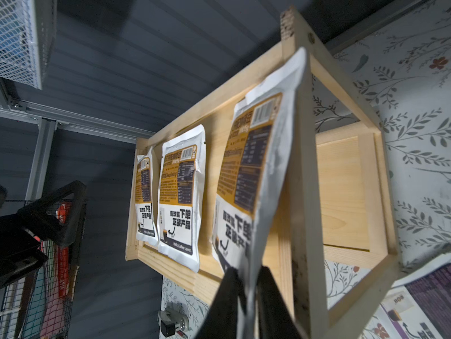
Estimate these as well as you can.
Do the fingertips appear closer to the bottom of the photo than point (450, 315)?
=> no
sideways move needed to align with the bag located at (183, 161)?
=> 7 cm to the left
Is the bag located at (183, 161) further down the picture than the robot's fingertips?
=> no
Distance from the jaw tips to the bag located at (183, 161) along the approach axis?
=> around 11 cm
